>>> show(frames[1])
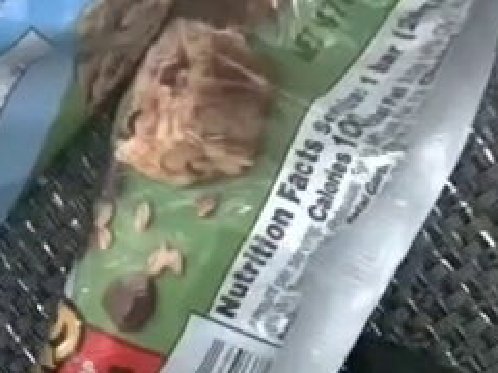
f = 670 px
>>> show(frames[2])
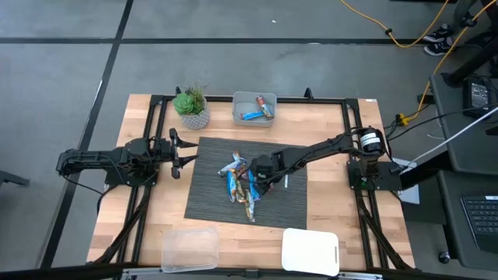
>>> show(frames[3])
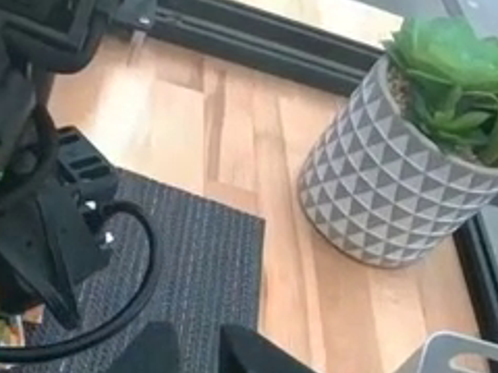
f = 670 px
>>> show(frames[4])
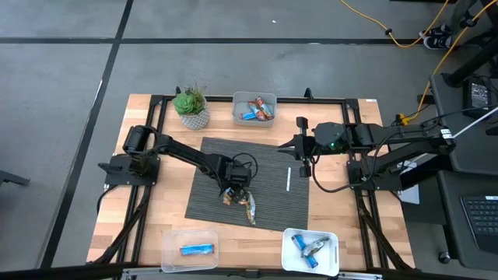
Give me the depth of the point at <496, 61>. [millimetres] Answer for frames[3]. 523 millimeters
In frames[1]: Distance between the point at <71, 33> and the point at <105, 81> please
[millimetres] 9 millimeters
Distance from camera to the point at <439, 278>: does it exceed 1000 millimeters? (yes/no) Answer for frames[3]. no
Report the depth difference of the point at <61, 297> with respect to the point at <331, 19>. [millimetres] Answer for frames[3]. -505 millimeters
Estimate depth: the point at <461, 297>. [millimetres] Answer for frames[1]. 115 millimeters
